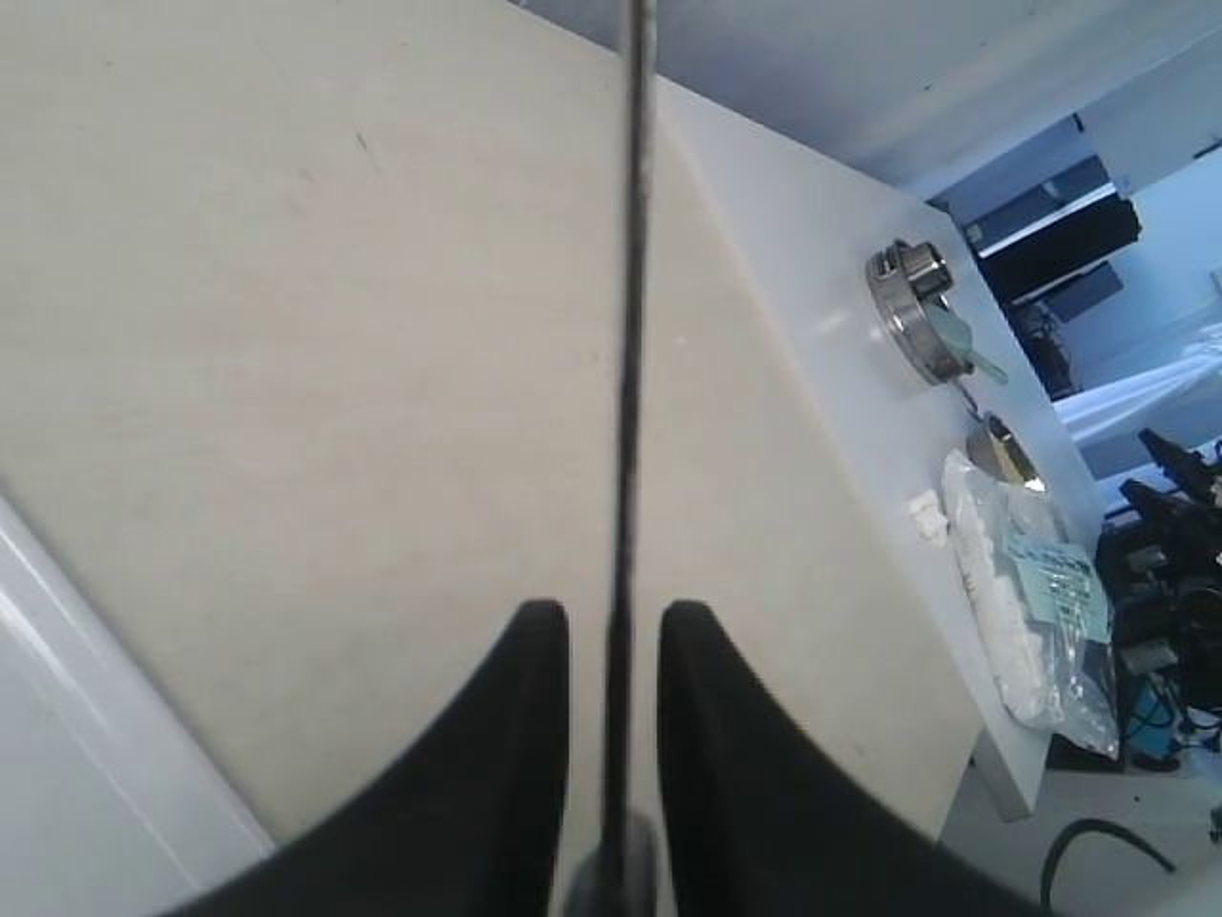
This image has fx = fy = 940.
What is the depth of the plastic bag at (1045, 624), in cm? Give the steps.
Physical size ≈ 27.2 cm
Endpoints: (1000, 481), (1085, 747)
Size in pixels = √((1085 - 1000)² + (747 - 481)²) = 279 px
Depth = focal length · physical size / size in pixels = 940 · 27.2 / 279 = 91.6 cm
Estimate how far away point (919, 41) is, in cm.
141.2
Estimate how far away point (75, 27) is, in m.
0.381
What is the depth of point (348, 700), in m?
0.330
